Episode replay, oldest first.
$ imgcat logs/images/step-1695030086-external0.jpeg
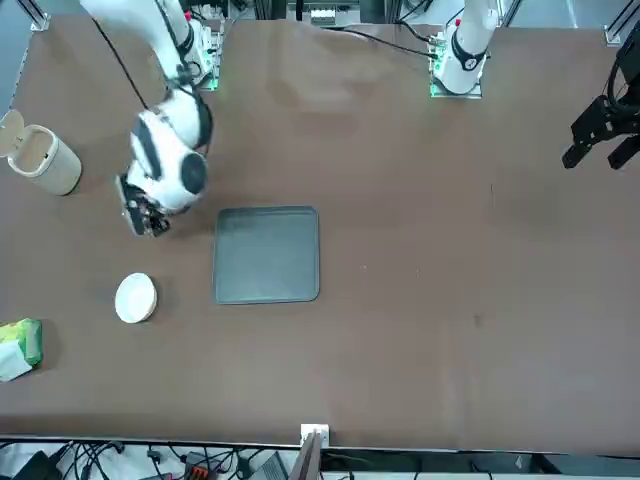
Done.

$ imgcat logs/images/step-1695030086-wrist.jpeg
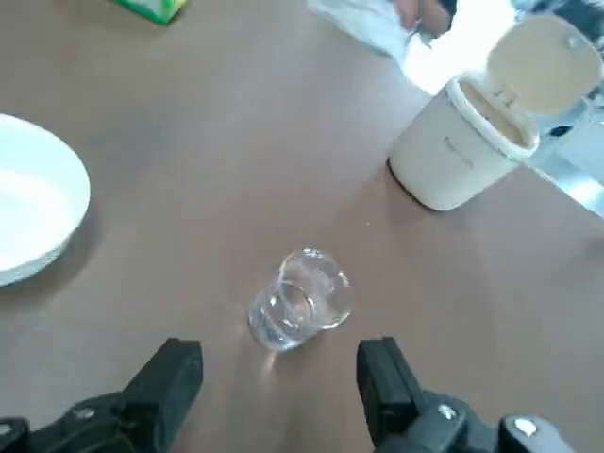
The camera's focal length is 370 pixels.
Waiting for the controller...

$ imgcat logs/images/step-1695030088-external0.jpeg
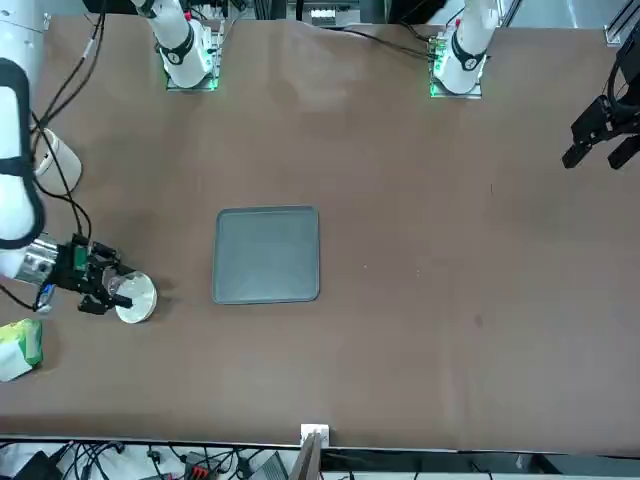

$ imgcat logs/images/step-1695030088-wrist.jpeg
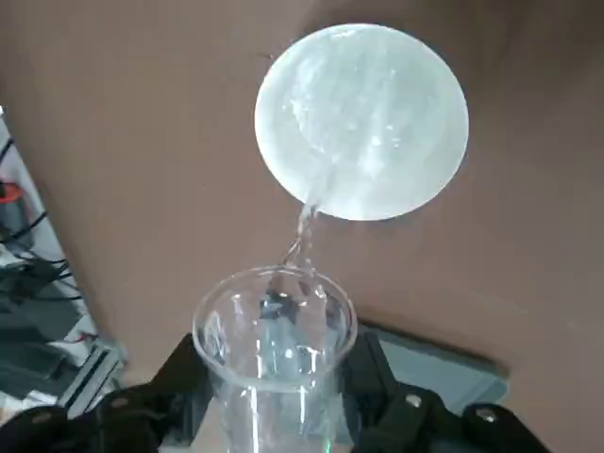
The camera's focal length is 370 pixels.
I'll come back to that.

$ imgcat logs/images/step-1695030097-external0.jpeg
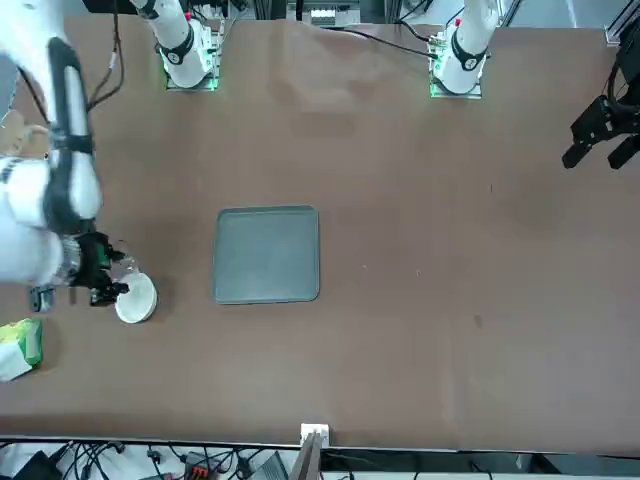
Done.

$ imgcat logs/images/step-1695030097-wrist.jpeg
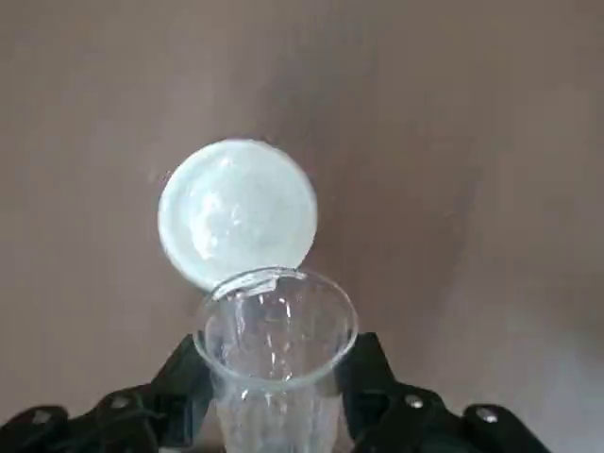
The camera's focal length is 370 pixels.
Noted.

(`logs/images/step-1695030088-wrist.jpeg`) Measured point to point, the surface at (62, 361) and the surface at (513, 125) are 88.0 cm apart.
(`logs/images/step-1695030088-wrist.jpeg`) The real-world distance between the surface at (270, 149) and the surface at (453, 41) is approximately 12.0 cm.
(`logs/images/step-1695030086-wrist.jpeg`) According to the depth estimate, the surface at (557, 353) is 46.1 cm from the camera.
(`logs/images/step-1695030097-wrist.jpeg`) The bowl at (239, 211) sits 30.7 cm from the camera.
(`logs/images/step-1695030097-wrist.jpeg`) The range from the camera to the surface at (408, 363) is 37.6 cm.
